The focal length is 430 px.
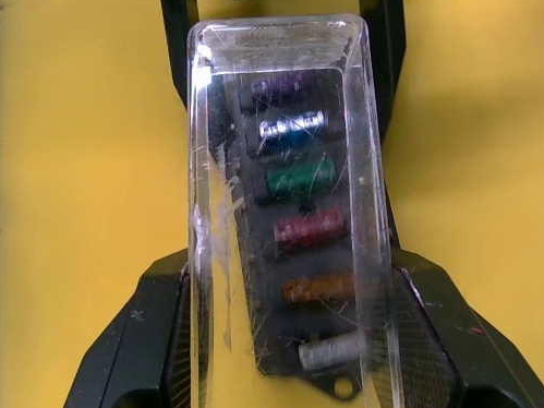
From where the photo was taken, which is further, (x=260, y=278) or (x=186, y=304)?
(x=260, y=278)

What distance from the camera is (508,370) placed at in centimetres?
6.2

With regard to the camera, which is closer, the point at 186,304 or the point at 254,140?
the point at 186,304

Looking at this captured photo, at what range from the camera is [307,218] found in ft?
0.34

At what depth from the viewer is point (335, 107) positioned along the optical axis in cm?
10.6

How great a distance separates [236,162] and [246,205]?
1.1cm

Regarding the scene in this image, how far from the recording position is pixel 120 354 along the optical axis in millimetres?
61

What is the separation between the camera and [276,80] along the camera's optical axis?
105 mm

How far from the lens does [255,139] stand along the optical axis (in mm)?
105

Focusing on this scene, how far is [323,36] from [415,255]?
0.06 meters

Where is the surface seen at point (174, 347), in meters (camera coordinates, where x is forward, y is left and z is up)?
(0.063, 0.015, -0.022)

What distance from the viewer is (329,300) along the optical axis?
0.10 metres

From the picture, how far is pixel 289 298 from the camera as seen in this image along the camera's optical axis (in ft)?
0.33

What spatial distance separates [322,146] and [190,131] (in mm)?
32

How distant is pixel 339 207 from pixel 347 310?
0.02 m

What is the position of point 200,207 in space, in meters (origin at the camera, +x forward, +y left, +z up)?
(0.093, 0.016, -0.001)
